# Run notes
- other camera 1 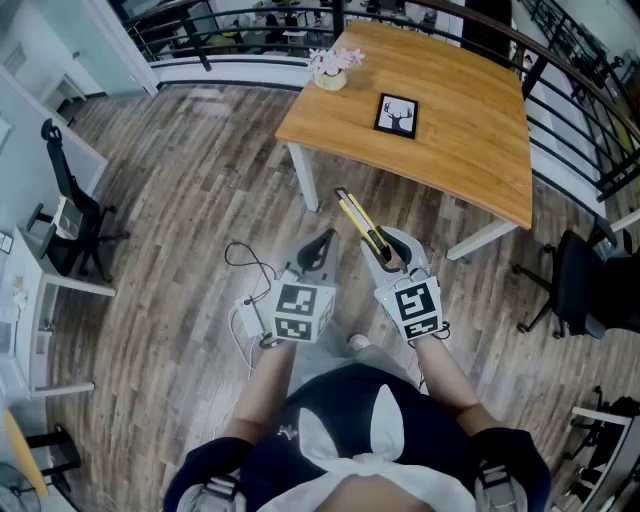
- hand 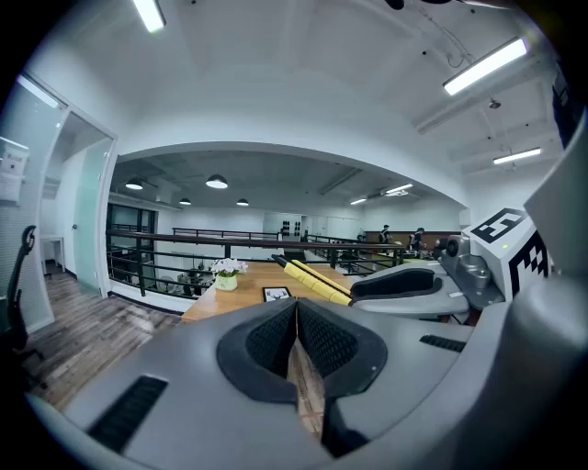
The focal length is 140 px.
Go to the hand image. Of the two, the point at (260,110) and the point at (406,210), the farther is the point at (406,210).
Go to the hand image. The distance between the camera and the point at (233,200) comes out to 6.30 m.
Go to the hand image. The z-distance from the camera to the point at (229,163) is 4.49 m.
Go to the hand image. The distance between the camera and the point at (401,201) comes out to 5.27 m.
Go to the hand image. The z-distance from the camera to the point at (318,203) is 6.69 m.
